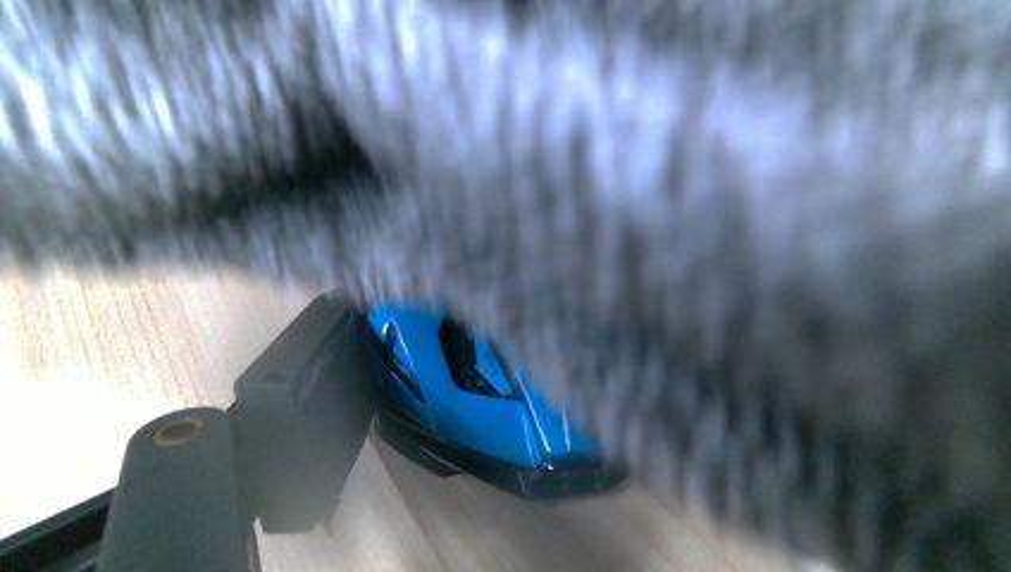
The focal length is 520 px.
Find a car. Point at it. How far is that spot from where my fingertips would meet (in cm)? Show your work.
Where the fingertips would meet: pixel (545, 315), depth ~ 11.2 cm
Car: pixel (468, 418), depth ~ 8.2 cm
Forward = object depth - fingertip depth = 8.2 - 11.2 = -3.0 cm
Right of the fingertips ~ -1.5 cm
Down from the fingertips ~ 1.5 cm
Straight-line distance = sqrt(forward**2 + right**2 + down**2) = sqrt((-3.0)**2 + (-1.5)**2 + 1.5**2) = 3.7 cm
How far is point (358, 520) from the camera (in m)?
0.092
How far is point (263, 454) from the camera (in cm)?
6.9
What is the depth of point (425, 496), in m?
0.094
